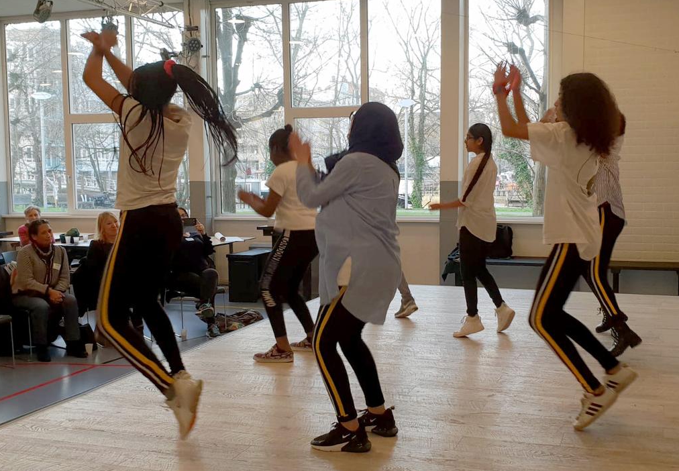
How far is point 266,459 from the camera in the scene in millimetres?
2428

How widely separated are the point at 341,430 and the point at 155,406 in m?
1.01

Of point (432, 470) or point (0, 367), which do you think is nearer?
point (432, 470)

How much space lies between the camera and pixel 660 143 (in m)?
7.16

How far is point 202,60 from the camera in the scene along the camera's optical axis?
367 inches

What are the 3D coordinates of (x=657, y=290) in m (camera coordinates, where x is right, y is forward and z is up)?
(3.52, 7.40, -0.60)

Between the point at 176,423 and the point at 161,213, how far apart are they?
93cm

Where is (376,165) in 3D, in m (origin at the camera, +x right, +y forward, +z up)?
(0.12, 2.28, 0.24)

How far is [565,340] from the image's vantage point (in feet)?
8.52

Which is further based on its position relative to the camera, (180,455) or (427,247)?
(427,247)

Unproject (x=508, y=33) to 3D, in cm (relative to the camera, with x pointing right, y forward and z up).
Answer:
(205, 816, 246)

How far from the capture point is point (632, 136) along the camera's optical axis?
23.7ft

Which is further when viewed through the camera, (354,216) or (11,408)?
(11,408)

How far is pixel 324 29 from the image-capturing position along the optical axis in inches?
353

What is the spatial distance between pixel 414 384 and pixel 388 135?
1.49 meters

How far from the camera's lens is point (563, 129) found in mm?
2538

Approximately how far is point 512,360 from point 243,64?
6.84 meters

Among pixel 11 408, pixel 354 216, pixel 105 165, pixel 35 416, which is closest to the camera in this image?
pixel 354 216

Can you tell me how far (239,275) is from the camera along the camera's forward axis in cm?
820

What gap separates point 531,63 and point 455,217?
205 cm

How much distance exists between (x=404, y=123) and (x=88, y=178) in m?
4.95

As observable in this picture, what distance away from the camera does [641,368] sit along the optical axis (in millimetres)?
3573

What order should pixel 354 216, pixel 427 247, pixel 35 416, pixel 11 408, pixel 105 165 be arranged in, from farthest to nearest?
1. pixel 105 165
2. pixel 427 247
3. pixel 11 408
4. pixel 35 416
5. pixel 354 216
